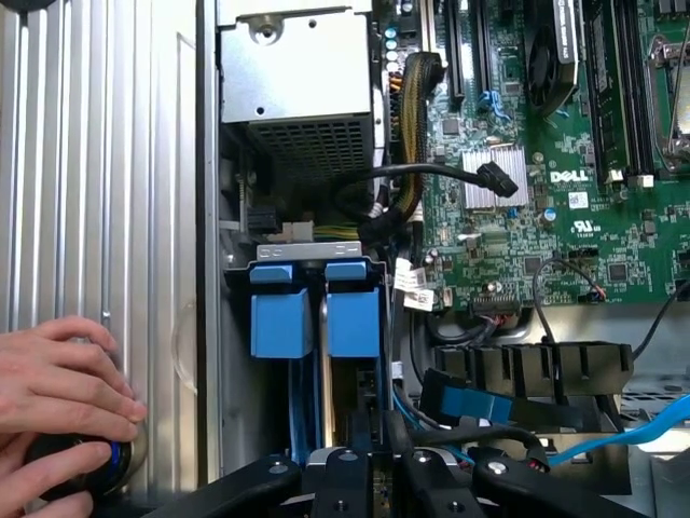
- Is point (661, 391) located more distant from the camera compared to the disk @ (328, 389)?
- yep
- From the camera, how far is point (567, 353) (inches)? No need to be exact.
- 9 in
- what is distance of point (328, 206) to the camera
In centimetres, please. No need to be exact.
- 30 cm
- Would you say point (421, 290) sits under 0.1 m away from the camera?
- nope
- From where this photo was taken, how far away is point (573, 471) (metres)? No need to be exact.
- 0.21 m
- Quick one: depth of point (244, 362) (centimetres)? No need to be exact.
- 20 cm
